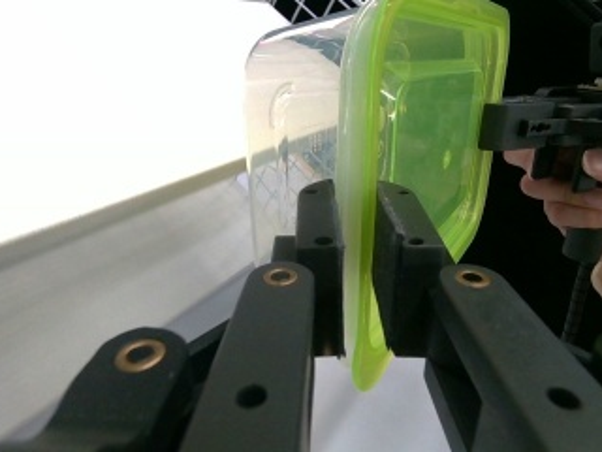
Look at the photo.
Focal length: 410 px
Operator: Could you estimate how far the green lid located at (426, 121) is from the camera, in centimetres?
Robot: 19.5 cm
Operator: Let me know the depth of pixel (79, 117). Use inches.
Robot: 16.9 in
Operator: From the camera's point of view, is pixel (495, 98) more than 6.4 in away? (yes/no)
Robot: yes
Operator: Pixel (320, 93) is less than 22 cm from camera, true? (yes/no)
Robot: yes
